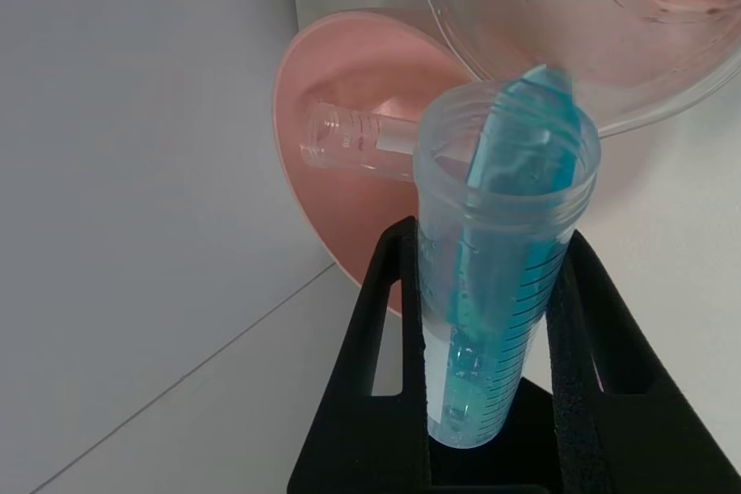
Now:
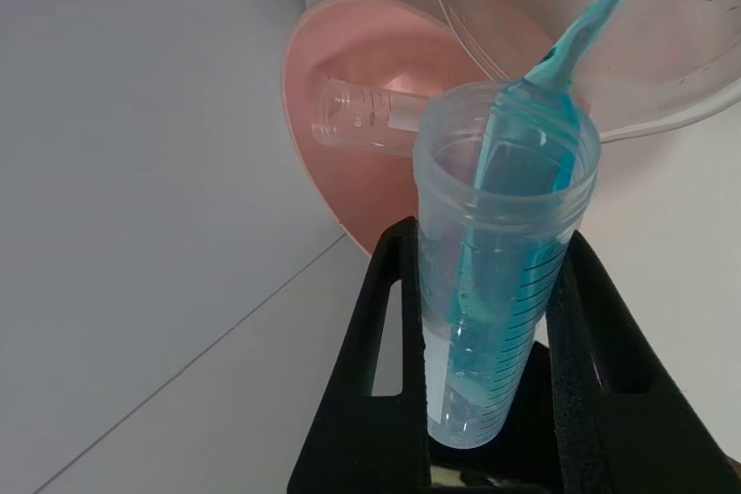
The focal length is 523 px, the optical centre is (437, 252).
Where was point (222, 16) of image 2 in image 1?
[216, 43]
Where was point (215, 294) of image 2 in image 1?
[196, 322]
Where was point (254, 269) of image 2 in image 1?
[237, 297]
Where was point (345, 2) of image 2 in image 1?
[338, 22]
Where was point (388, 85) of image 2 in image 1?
[377, 110]
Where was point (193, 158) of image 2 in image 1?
[181, 181]
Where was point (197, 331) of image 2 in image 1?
[176, 359]
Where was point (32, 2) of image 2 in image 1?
[29, 19]
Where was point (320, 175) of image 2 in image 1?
[308, 198]
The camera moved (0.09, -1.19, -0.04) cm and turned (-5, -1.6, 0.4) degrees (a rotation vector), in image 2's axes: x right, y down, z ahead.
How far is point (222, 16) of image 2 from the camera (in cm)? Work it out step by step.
Same point in image 1: (216, 43)
Lens distortion: small
With the camera's turn undone = (216, 43) rotated by (5, 1.6, -0.4) degrees = (223, -8)
Parallax in y = -8 - 16 = -24 px
Pixels from centre = -8 - 252 = -260 px
Depth = (focal length * move down - pixels from centre * move ahead) / parallax = (523 * (-1.19) - (-260) * (-0.04)) / (-24) = (-622.37 - 10.4) / (-24) = -632.77 / (-24) = 26.4 cm
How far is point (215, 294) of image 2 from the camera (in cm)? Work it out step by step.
Same point in image 1: (196, 322)
Lens distortion: small
With the camera's turn undone = (196, 322) rotated by (5, 1.6, -0.4) degrees = (216, 277)
Parallax in y = 277 - 294 = -17 px
Pixels from centre = 277 - 252 = 25 px
Depth = (focal length * move down - pixels from centre * move ahead) / parallax = (523 * (-1.19) - 25 * (-0.04)) / (-17) = (-622.37 - (-1)) / (-17) = -621.37 / (-17) = 36.6 cm
